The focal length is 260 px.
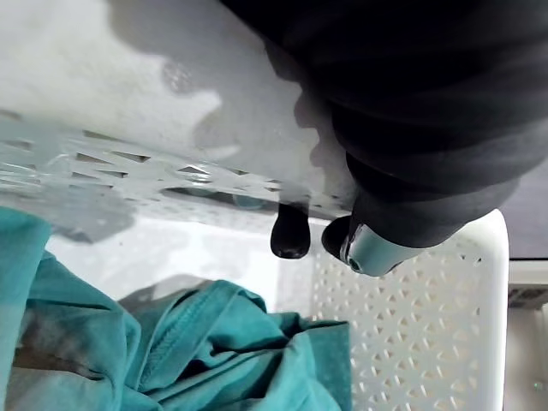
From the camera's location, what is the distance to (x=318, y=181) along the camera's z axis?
2.88 inches

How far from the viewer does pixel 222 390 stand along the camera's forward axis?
0.155 m

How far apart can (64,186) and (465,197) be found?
0.138 metres

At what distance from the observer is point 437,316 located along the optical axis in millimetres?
165

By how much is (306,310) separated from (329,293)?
2.6cm

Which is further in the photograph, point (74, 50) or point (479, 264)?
point (479, 264)

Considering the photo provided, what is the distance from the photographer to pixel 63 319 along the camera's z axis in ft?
0.372

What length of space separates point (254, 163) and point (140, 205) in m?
0.127

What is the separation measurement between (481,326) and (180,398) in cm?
17.2

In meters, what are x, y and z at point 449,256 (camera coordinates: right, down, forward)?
(0.106, 0.026, 0.163)

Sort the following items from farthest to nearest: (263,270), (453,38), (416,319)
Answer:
(263,270) > (416,319) > (453,38)

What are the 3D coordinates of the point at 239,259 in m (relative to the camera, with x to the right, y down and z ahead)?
(-0.034, 0.037, 0.212)

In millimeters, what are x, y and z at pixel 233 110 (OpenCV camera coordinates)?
(-10, -21, 53)

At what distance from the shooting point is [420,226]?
2.45 inches

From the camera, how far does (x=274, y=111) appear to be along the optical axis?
56mm

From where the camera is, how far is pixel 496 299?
5.66 inches

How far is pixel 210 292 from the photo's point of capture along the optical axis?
0.172 meters

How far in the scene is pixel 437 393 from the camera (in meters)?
0.161

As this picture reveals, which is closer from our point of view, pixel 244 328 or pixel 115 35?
pixel 115 35

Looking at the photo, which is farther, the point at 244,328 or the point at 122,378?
the point at 244,328

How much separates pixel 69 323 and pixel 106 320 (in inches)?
0.54

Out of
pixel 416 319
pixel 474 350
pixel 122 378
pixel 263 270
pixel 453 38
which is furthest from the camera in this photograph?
pixel 263 270
